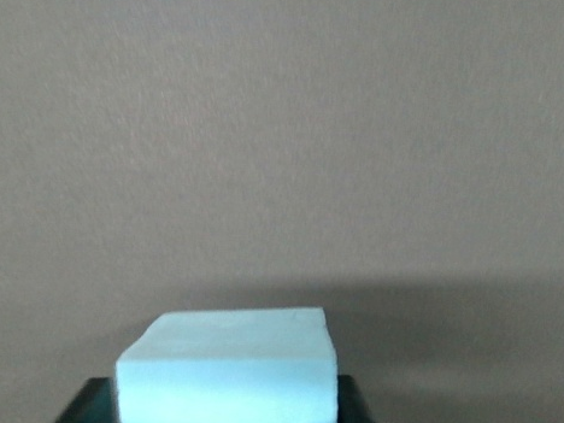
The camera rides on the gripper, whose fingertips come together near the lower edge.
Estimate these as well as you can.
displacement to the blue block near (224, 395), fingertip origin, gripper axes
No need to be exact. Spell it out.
right: zero centimetres; up: three centimetres; back: four centimetres
